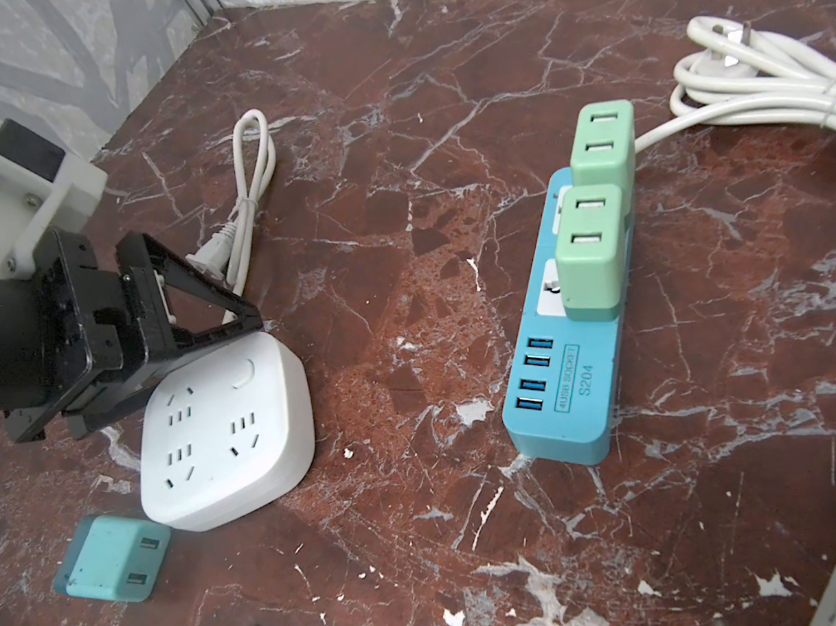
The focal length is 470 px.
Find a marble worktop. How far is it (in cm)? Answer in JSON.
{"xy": [695, 326], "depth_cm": 24.9}
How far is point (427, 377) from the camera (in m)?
0.281
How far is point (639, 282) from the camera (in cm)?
26.9
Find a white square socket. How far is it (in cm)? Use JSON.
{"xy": [228, 432], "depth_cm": 26.7}
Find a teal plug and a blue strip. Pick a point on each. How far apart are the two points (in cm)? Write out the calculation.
Teal plug: at (115, 559), depth ≈ 25.5 cm
Blue strip: at (568, 367), depth ≈ 22.5 cm
Gap in the image plane ≈ 26.1 cm
Depth gap = 25.5 - 22.5 = 3.0 cm
Straight-line distance = √(gap in the image plane² + depth gap²) = √(26.1² + 3.0²) = 26.3 cm
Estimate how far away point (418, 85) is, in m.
0.408
